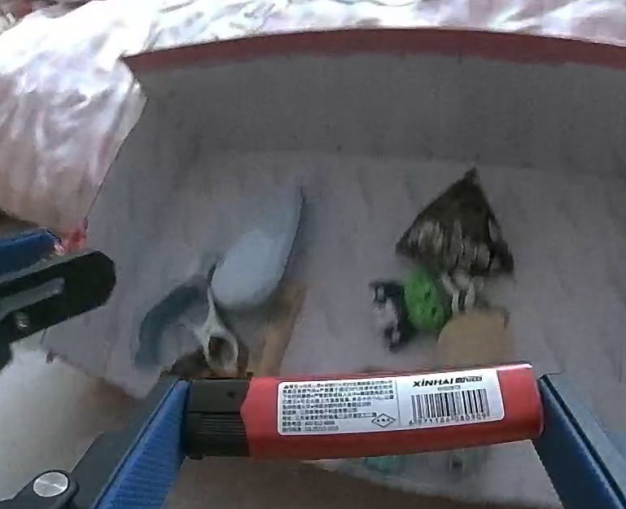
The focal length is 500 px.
Pixel (x=62, y=29) further away than the red lighter @ (x=388, y=410)? Answer yes or no.
Yes.

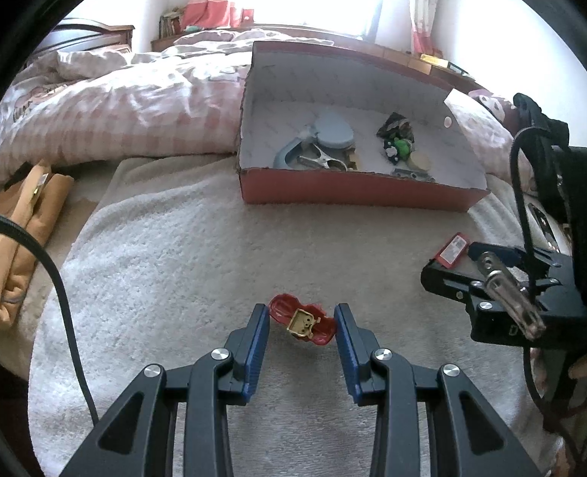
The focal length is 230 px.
The pink checked duvet @ (x=125, y=109) further away than the small red toy car @ (x=303, y=324)? Answer yes or no.
Yes.

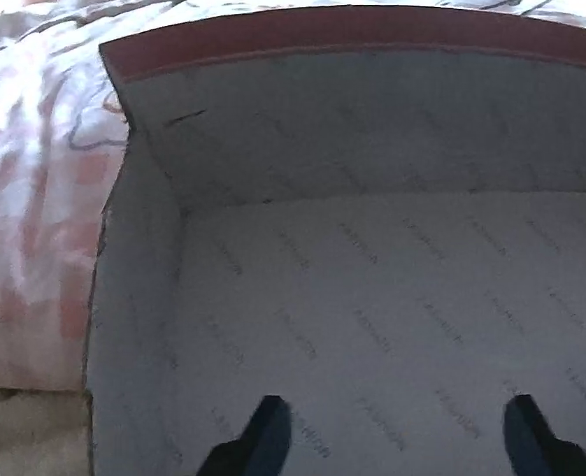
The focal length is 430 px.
Pixel (x=517, y=231) further away than pixel (x=408, y=393)? Answer yes or no.
Yes.

